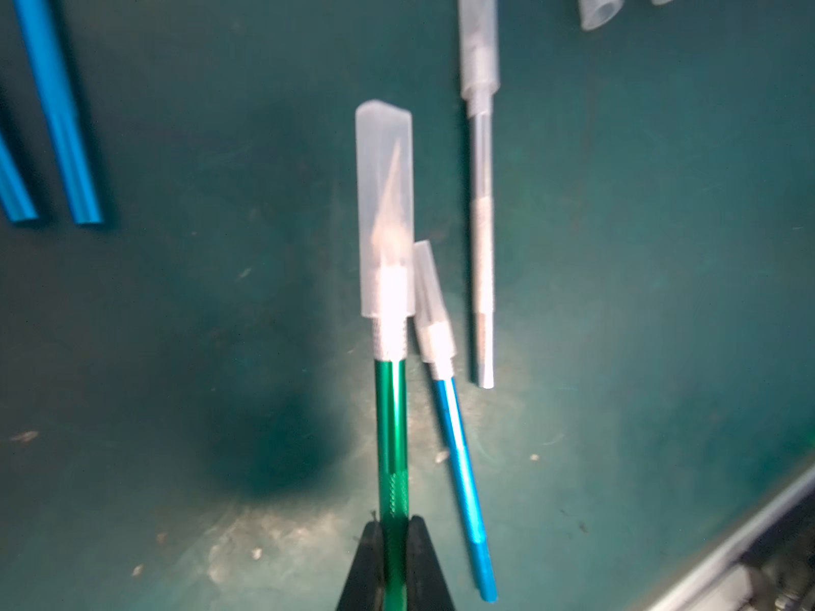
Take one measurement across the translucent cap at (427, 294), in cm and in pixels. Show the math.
True size ≈ 4.2 cm
Edges: (417, 242), (440, 361)
Size in the image = √((440 - 417)² + (361 - 242)²) = 121 px
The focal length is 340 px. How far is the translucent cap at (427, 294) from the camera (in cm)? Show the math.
Depth = focal length × true size / size in the image = 340 × 4.2 / 121 = 11.8 cm
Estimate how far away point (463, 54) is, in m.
0.124
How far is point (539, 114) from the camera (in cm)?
13.6
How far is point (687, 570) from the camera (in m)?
0.184
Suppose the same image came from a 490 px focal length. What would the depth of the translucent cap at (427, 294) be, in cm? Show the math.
Depth = focal length × true size / size in the image = 490 × 4.2 / 121 = 17.0 cm
